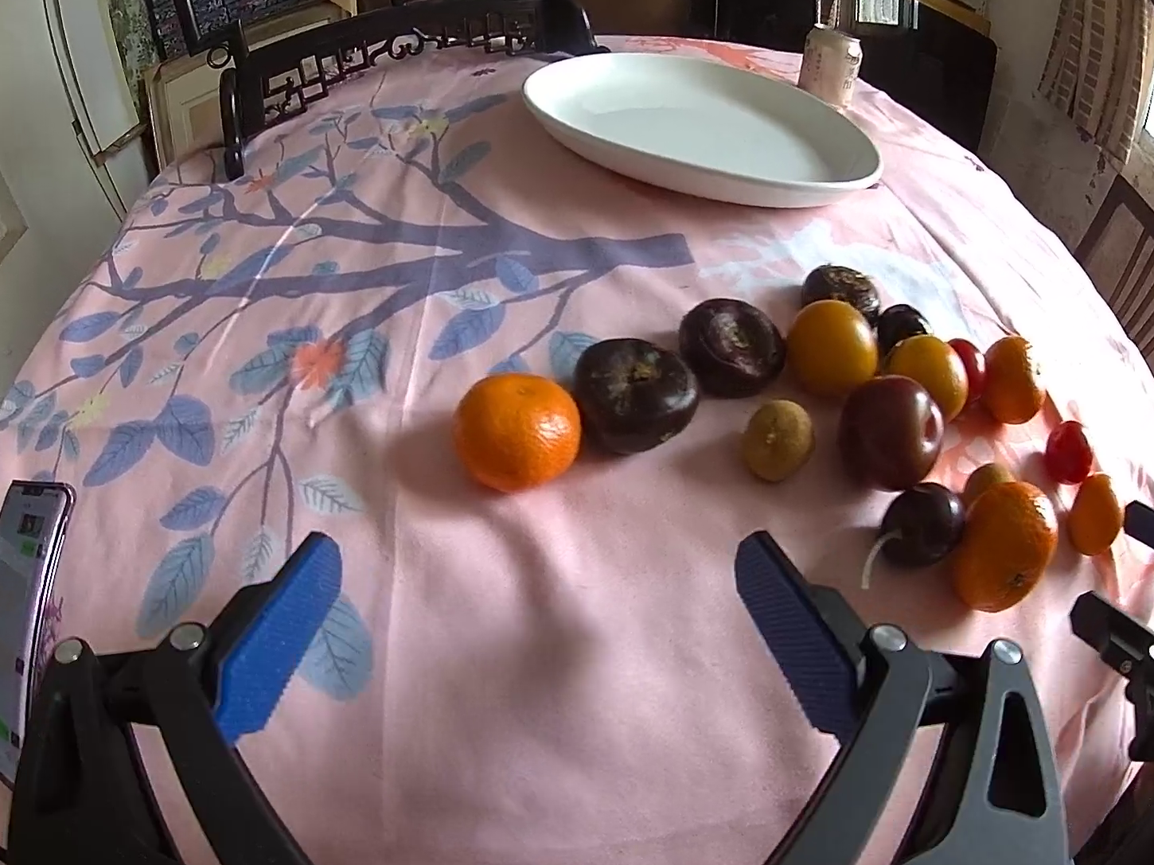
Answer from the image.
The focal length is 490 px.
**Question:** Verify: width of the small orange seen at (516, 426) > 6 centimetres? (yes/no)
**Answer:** No

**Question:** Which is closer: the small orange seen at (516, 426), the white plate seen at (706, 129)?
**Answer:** The small orange

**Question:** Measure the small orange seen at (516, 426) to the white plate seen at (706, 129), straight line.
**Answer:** Approx. 300 millimetres

